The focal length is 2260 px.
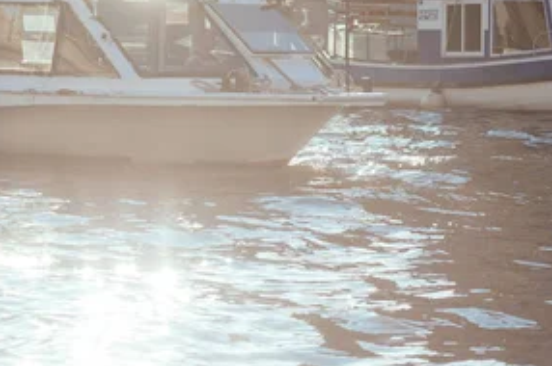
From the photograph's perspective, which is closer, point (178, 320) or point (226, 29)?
point (178, 320)

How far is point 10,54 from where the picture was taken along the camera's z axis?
21.2 metres

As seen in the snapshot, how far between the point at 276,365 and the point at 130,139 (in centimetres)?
879

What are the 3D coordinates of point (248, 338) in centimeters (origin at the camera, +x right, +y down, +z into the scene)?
(-16, 87, 1268)

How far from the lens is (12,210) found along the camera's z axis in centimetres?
1830

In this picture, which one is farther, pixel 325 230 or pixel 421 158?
pixel 421 158

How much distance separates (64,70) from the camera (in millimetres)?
20717

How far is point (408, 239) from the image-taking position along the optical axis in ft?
56.1

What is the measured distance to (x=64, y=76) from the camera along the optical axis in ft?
67.8

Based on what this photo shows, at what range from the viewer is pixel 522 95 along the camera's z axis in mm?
29338

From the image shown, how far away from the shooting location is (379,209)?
1899 cm

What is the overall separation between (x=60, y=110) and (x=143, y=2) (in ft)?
4.18

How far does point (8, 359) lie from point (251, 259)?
163 inches

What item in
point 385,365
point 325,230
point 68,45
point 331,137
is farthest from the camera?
point 331,137

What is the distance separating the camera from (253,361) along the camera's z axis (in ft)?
39.4

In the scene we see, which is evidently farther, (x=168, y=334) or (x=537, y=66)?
(x=537, y=66)

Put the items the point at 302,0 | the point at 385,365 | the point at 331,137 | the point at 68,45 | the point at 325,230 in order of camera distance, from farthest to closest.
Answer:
the point at 302,0 > the point at 331,137 > the point at 68,45 > the point at 325,230 > the point at 385,365

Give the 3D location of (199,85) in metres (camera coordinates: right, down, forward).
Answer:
(-0.68, -0.87, 20.20)

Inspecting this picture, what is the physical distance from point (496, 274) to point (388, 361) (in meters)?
3.38

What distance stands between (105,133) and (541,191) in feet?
13.1

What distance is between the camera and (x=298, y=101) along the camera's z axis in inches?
786

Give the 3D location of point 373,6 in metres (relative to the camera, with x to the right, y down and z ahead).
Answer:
(1.38, -2.49, 31.86)

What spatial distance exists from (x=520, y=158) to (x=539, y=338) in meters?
10.7
